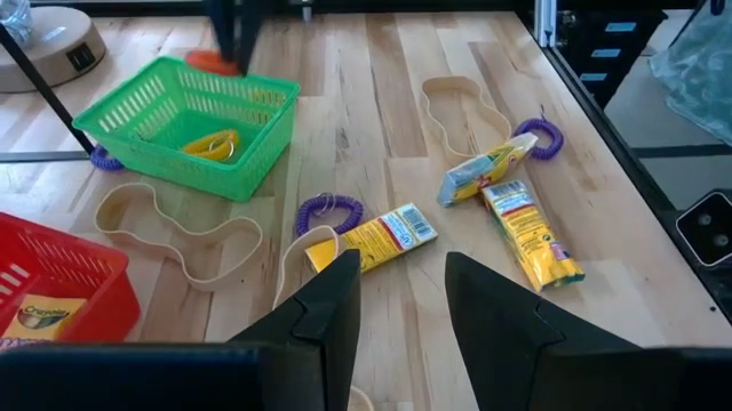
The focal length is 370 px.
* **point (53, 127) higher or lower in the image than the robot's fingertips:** Higher
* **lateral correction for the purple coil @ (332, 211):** Left
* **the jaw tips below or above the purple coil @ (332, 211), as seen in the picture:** Below
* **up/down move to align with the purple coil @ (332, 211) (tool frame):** 5.3 centimeters down
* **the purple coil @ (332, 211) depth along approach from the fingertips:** 19.4 centimeters
